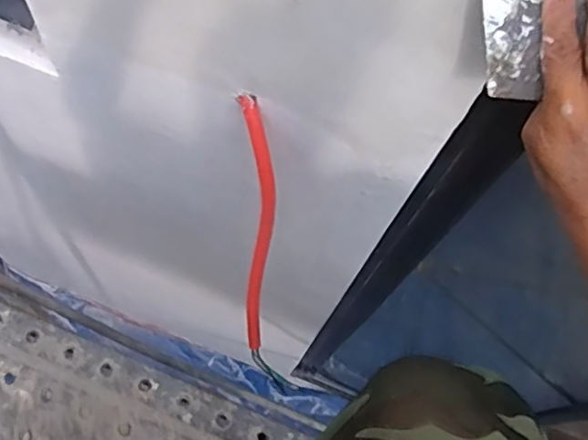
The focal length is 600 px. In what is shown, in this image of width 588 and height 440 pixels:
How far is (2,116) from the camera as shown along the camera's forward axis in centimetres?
119.0

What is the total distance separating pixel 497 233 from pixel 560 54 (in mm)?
2058

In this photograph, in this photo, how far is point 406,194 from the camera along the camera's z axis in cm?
80.2

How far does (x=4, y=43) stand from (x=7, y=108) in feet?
1.04

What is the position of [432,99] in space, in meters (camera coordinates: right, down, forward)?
(0.137, -0.120, 0.603)

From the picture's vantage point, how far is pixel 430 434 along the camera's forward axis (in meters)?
0.32

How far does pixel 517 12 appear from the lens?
0.43 meters

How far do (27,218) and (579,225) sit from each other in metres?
1.77

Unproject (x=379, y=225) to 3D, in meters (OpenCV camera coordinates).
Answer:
(0.128, 0.008, 0.911)

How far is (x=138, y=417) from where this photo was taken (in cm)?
69.6

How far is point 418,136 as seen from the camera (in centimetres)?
67.3

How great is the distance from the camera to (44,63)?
0.86 meters

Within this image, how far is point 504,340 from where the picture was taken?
2.38m

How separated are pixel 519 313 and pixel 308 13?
2052 mm

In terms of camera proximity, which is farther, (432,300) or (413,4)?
(432,300)

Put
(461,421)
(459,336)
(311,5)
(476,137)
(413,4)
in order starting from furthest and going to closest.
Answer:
(459,336), (476,137), (311,5), (413,4), (461,421)

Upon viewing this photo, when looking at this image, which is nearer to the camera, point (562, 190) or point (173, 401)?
point (562, 190)

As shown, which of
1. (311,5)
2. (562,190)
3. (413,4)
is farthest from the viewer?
(311,5)

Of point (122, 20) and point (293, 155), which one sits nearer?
point (122, 20)

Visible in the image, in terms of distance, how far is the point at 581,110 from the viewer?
1.314ft

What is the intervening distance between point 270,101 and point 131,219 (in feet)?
3.73

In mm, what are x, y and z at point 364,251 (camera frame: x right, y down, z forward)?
(120, 54, 1030)

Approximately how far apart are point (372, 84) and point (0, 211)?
1.57m
